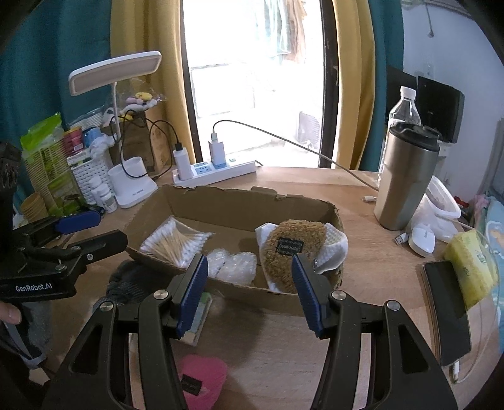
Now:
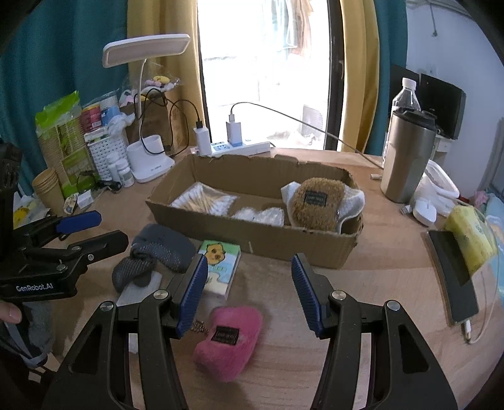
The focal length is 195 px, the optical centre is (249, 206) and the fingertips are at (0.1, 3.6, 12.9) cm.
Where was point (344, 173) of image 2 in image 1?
[329, 208]
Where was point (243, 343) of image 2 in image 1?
[205, 394]
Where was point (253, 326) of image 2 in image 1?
[217, 378]
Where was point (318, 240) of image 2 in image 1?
[286, 300]
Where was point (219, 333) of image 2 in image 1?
[185, 381]
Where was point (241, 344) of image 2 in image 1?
[203, 395]
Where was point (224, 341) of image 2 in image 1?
[188, 390]
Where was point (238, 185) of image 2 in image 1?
[215, 218]
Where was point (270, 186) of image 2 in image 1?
[247, 221]
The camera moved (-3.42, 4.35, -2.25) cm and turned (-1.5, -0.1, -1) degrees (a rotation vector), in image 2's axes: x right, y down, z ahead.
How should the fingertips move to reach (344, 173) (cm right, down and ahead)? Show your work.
Match in image 1: (329, 208)
Lens distortion: too large to triangulate
Depth ≈ 25.0 cm
Right of the camera ≈ 13.5 cm
Down from the camera ≈ -4.6 cm
Offset = (right, down, depth) - fingertips = (13.5, -4.6, 25.0) - (0.1, 3.6, 12.9) = (13.4, -8.2, 12.1) cm
If I closed now, would that point be between the fingertips? no
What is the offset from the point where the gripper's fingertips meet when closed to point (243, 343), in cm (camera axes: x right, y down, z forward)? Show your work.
Match in image 1: (205, 394)
Lens distortion: too large to triangulate
Depth ≈ 12.7 cm
Right of the camera ≈ -0.5 cm
Down from the camera ≈ 11.0 cm
Offset = (right, down, depth) - fingertips = (-0.5, 11.0, 12.7) - (0.1, 3.6, 12.9) = (-0.6, 7.4, -0.2) cm
If I closed now, would that point be between the fingertips? no
